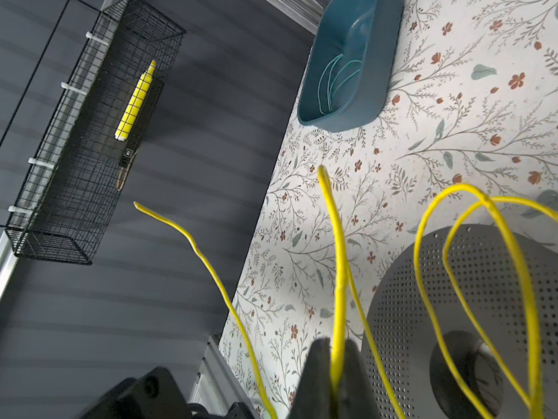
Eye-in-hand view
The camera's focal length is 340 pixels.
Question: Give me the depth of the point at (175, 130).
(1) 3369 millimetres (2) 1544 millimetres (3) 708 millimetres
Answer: 3

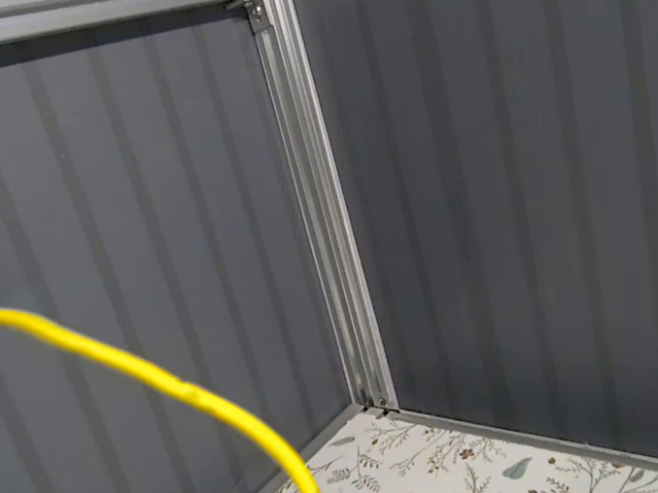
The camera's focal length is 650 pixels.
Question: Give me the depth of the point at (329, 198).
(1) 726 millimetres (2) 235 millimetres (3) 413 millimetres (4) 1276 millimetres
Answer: 1

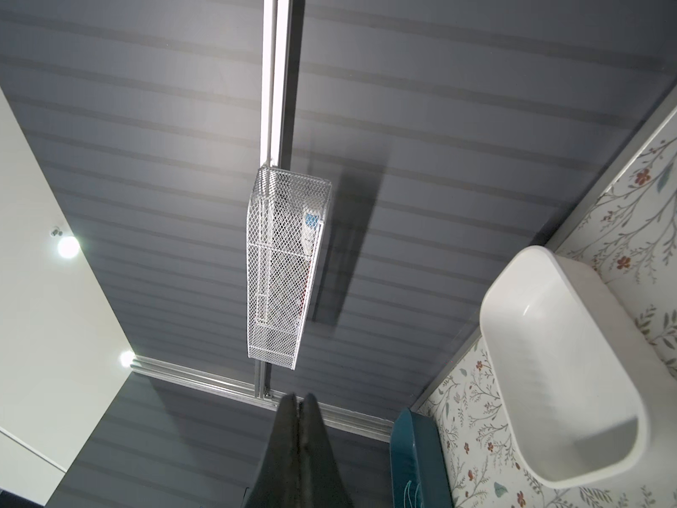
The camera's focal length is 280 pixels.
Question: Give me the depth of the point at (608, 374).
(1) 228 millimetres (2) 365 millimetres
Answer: 2

